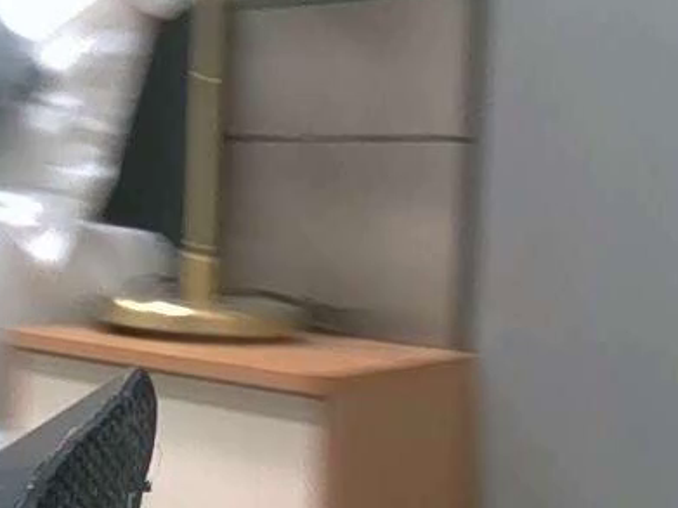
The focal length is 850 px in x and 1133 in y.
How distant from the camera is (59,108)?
89.9cm

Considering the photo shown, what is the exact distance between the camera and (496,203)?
2.777 ft

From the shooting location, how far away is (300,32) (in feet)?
3.216

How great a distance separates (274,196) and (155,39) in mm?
199

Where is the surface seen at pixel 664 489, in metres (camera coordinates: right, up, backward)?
(0.305, -0.165, -0.750)

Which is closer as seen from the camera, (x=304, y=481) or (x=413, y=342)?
(x=304, y=481)

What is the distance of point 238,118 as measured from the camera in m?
1.030

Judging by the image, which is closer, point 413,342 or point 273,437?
point 273,437

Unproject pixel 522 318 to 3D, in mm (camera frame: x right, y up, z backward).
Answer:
(185, -48, -833)

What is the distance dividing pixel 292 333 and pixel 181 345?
0.530 ft

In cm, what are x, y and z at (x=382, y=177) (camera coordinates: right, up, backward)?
(4.9, 6.0, -92.7)

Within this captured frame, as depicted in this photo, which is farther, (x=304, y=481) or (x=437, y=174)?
(x=437, y=174)

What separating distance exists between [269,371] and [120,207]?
1.568ft

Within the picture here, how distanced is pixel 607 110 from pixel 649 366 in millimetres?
183

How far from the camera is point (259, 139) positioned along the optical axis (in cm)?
101.4

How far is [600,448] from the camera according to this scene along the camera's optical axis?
0.788 m

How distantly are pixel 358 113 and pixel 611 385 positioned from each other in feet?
1.163

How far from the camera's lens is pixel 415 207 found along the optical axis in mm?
905

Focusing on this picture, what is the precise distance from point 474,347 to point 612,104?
0.756 feet

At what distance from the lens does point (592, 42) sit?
0.779 meters

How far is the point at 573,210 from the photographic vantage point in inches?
31.36
